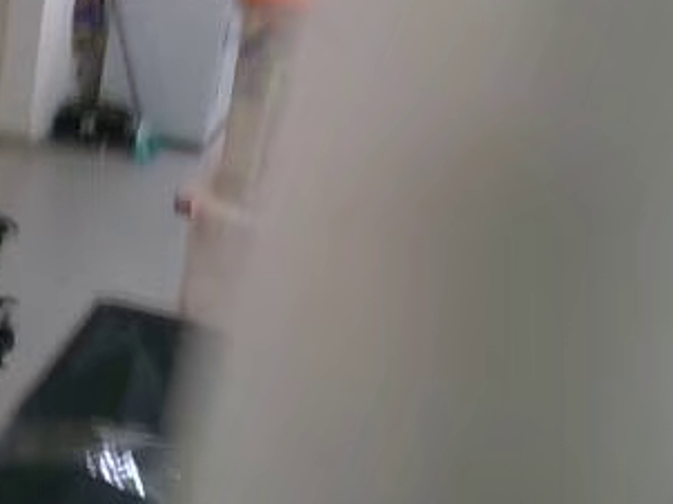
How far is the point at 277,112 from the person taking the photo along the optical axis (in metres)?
0.042

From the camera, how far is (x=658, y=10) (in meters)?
0.038

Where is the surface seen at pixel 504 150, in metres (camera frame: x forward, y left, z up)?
(0.039, -0.007, 0.004)

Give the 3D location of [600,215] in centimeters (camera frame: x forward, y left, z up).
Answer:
(4.1, -1.1, 0.2)

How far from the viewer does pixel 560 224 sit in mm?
40

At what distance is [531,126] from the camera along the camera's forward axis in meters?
0.039

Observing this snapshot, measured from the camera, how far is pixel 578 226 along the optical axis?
0.133ft

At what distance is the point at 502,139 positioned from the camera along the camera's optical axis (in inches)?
1.53

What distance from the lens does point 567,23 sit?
0.037 meters

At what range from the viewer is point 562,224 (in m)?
0.040

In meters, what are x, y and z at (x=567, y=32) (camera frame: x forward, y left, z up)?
(0.037, -0.009, 0.009)

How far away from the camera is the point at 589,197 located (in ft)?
0.132
